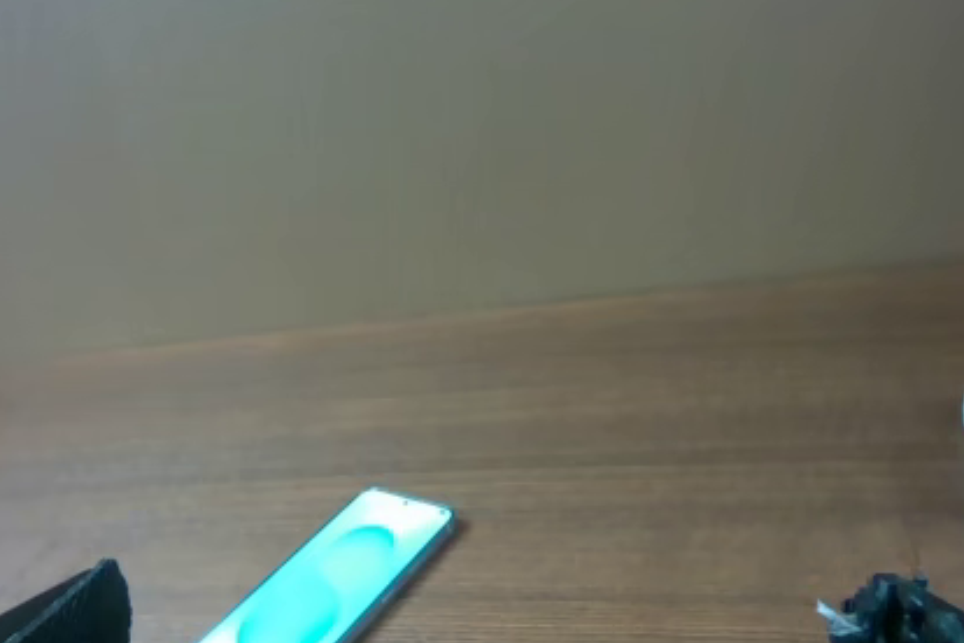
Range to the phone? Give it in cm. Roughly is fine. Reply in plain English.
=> From the lens, the phone is about 34 cm away.
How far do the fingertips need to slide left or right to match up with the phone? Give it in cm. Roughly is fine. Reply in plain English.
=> Measured left/right from the fingertips, the phone sits 10 cm left.
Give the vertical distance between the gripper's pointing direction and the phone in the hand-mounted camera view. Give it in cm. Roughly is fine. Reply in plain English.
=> In gripper coordinates, the vertical delta from the gripper's pointing axis to the phone is 20 cm down.
